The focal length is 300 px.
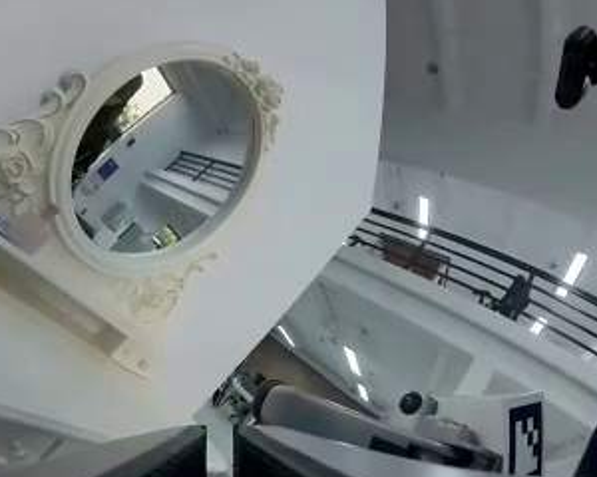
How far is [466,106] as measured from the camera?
4267mm

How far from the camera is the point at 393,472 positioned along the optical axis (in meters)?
0.066

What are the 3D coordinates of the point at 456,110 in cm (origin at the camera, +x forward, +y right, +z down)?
(440.1, 243.7, -195.4)

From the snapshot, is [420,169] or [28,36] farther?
[420,169]

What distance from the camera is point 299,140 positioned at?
101.6cm

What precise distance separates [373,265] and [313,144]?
2.849 meters

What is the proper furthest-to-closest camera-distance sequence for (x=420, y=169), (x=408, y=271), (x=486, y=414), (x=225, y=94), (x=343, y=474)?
(x=420, y=169) > (x=408, y=271) > (x=225, y=94) > (x=486, y=414) > (x=343, y=474)

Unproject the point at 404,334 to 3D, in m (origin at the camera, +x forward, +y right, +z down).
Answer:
(3.484, 1.298, 1.116)

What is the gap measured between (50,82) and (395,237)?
389.0 centimetres

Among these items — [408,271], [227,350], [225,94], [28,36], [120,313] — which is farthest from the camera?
[408,271]

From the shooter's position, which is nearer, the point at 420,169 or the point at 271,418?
the point at 271,418

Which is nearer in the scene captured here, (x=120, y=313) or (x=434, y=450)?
(x=434, y=450)

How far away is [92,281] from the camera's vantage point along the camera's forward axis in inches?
23.85

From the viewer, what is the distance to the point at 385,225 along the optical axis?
13.343 ft

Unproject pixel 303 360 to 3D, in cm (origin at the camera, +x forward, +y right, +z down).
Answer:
(590.2, 16.4, 250.2)

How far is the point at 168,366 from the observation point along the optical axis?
888 millimetres

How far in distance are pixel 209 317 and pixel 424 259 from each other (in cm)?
325.7

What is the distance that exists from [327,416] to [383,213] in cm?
430.5

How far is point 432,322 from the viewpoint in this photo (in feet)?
9.959

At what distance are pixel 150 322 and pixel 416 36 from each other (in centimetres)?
513.2

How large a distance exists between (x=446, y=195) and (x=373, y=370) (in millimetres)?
3302

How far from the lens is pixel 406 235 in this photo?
376.0 cm

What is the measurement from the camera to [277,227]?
1077 millimetres
